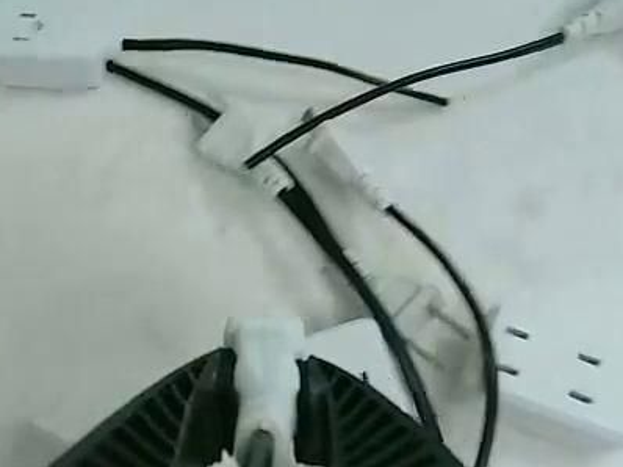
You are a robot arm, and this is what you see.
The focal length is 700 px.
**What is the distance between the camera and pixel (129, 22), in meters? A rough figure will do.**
0.29 meters

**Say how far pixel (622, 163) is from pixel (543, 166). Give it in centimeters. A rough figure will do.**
3 centimeters

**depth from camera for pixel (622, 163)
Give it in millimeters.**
255 millimeters

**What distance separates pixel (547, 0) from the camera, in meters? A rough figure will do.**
0.29 meters

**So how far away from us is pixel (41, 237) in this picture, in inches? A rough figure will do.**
10 inches

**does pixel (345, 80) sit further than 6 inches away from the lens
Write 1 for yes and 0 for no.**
1

